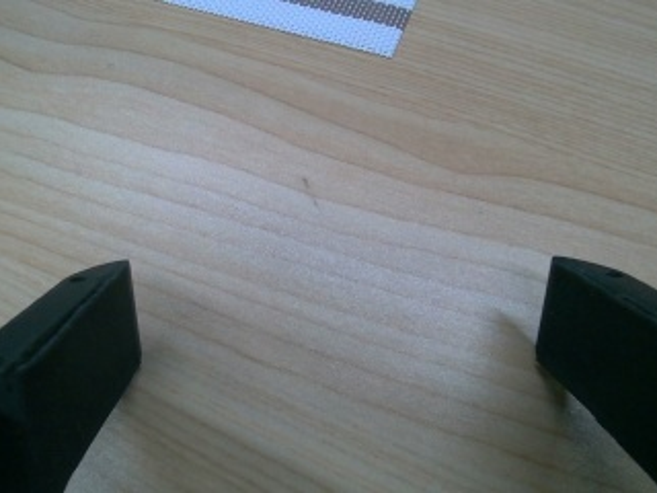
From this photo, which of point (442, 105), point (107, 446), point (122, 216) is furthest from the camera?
point (442, 105)

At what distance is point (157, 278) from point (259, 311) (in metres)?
0.03

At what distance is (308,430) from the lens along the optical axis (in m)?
0.09

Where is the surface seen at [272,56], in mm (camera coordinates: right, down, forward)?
(-18, -61, 141)

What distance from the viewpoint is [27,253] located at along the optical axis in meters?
0.10

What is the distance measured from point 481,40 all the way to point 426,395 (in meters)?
0.12

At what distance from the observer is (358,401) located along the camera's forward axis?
0.310 ft

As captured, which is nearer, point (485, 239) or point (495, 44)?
point (485, 239)

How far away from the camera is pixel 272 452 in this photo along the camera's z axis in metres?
0.09

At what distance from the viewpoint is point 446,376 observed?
9.8cm

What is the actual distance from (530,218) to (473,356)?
0.04m

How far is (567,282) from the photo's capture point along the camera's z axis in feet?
0.27

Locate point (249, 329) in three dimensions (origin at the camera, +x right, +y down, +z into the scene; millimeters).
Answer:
(-18, 19, 100)

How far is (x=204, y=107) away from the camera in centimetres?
12.9

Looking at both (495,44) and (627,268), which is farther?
(495,44)

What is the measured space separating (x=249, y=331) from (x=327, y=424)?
0.03 m

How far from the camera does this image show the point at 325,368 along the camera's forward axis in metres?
0.10

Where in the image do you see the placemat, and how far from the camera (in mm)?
(350, 23), 150 mm
